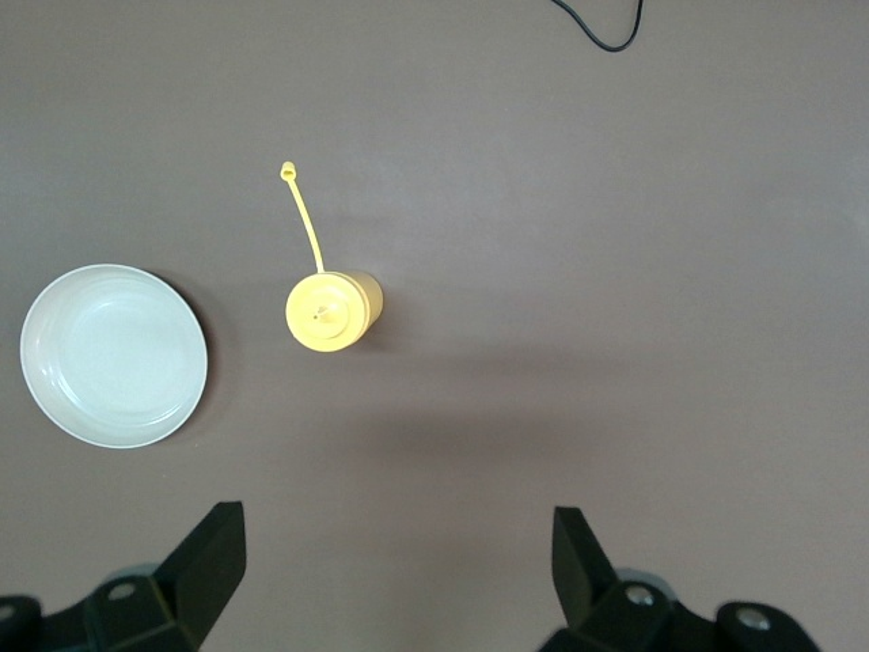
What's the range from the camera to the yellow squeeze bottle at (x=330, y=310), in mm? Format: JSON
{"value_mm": 395}
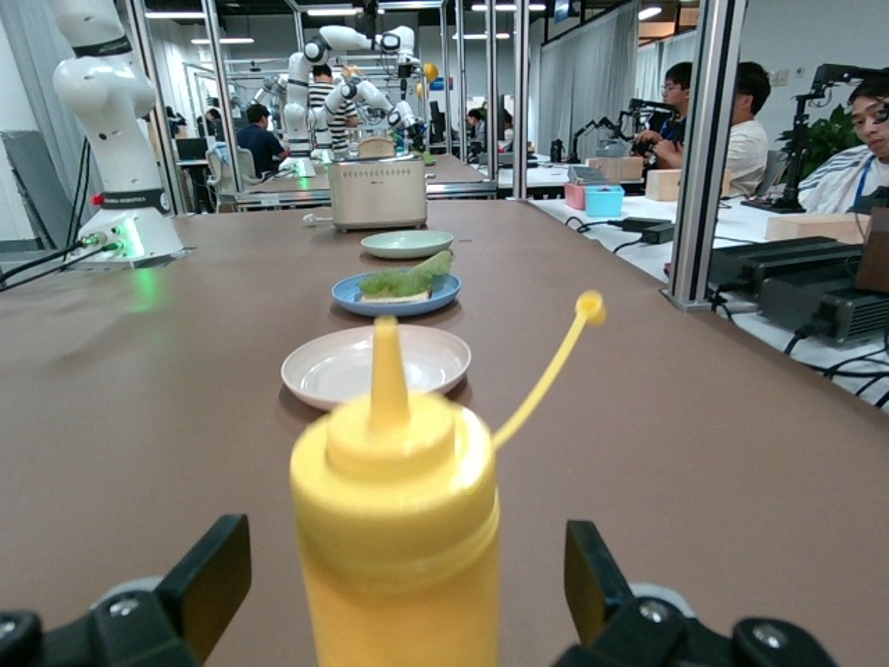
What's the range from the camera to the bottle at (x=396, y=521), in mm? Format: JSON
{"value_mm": 148}
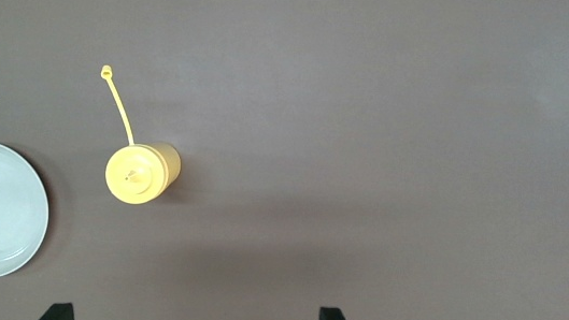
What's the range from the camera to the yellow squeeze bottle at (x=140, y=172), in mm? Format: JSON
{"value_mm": 423}
